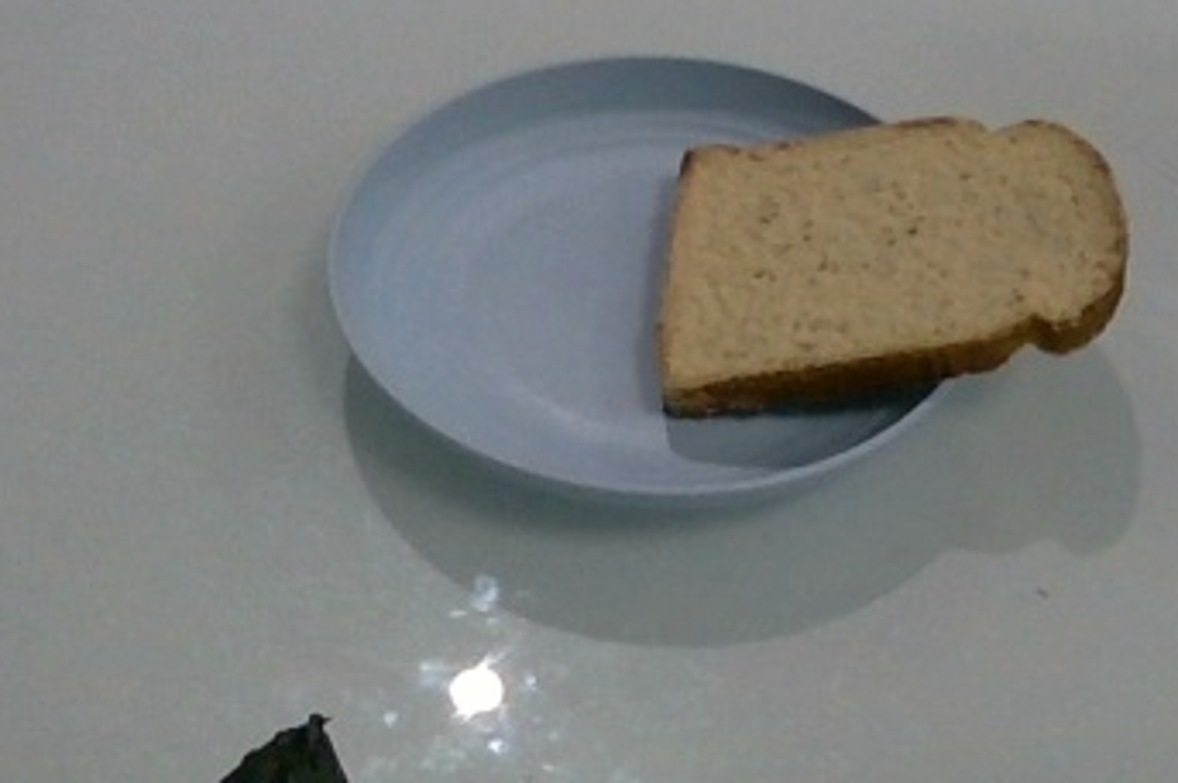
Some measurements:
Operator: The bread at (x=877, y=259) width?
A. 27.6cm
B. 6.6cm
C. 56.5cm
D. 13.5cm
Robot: D
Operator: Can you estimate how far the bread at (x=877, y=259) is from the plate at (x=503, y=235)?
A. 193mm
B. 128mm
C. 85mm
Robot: B
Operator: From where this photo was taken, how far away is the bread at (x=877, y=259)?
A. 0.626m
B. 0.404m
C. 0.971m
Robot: B
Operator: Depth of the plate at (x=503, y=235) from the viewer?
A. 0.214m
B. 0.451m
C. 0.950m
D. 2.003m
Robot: B
